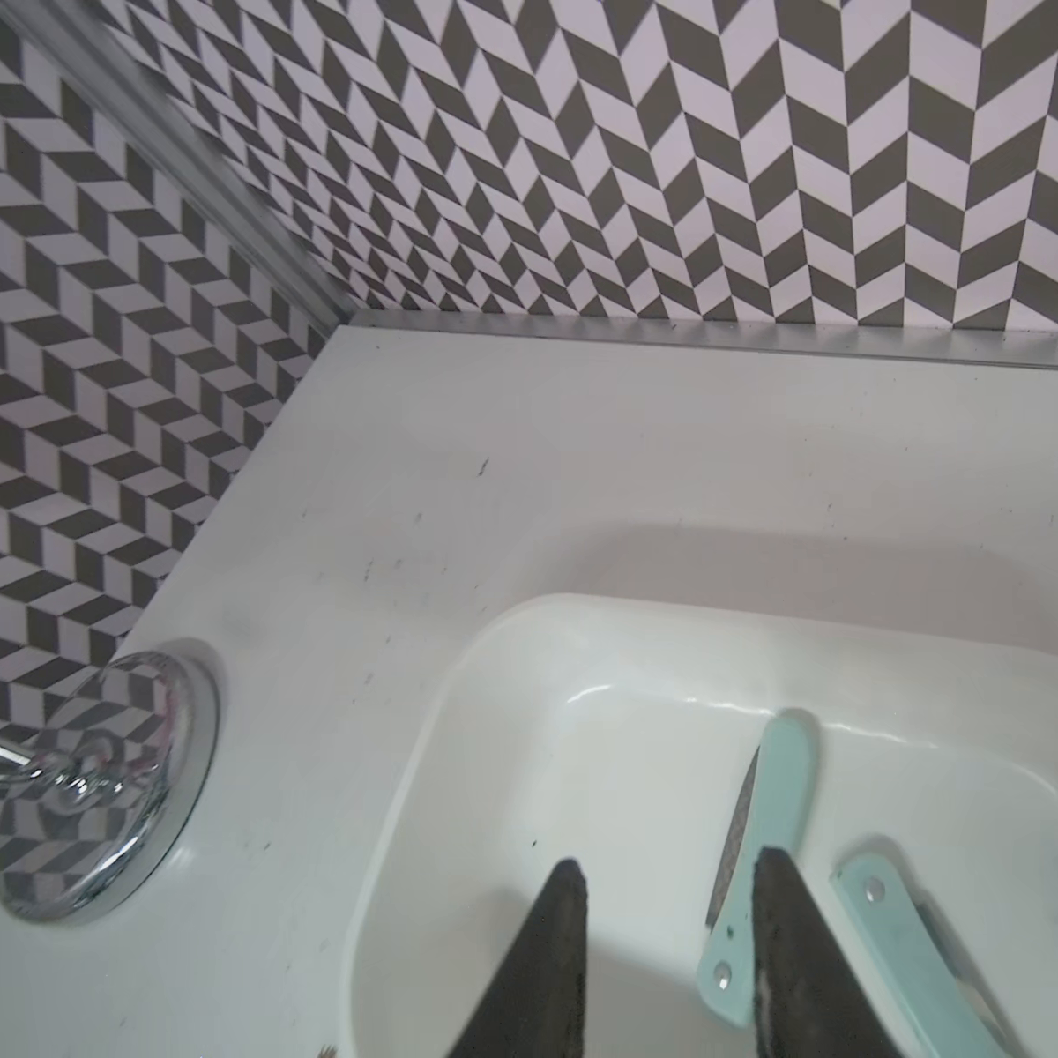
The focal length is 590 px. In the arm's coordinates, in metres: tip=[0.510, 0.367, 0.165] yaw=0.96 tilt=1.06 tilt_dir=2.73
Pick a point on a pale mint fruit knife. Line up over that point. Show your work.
Pale mint fruit knife: pixel (774, 802)
Spot straight below the gripper: (752, 916)
Offset right in the image ≈ 0.013 m
Offset up in the image ≈ 0.035 m
Image right, in the arm's axes = (cos(yaw), sin(yaw)) = (cos(0.96), sin(0.96)) = (0.574, 0.819)
Image up, in the arm's axes = (-sin(yaw), cos(yaw)) = (-0.819, 0.574)
Move = offset right * image right + offset up * image up = 0.013 * (0.574, 0.819) + 0.035 * (-0.819, 0.574) = (-0.021, 0.031) m
New position = tip + move = (0.510, 0.367) + (-0.021, 0.031) = (0.489, 0.398) m
Length of the move = sqrt((-0.021)^2 + 0.031^2) = 0.037 m
Lined up before the move (within 0.02 m)? 0.037 >= 0.02, so no
